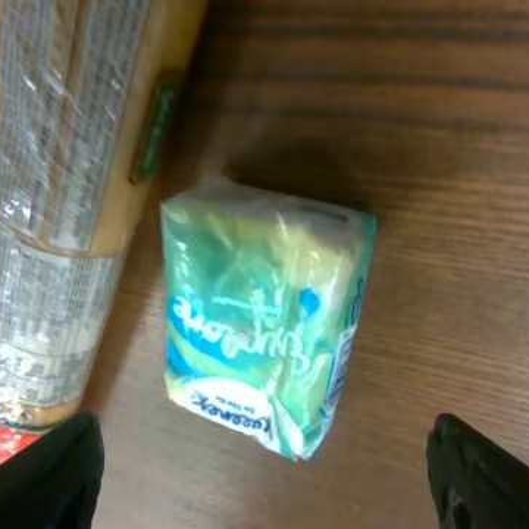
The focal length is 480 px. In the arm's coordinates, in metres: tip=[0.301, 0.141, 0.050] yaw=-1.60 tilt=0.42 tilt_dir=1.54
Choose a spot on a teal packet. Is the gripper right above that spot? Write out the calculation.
Teal packet: pixel (265, 250)
Where the gripper would land: (317, 347)
Offset right in the picture ≈ -0.015 m
Offset up in the picture ≈ 0.025 m
Picture right, in the arm's axes = (cos(yaw), sin(yaw)) = (cos(-1.60), sin(-1.60)) = (-0.029, -1.000)
Picture up, in the arm's axes = (-sin(yaw), cos(yaw)) = (1.000, -0.029)
Move = offset right × picture right + offset up × picture up = -0.015 × (-0.029, -1.000) + 0.025 × (1.000, -0.029) = (0.025, 0.014) m
Goal = tip + move = (0.301, 0.141) + (0.025, 0.014) = (0.326, 0.155) m
Distance to move = √(0.025² + 0.014²) = 0.029 m
Lined up (within 0.02 m)? 0.029 ≥ 0.02, so no
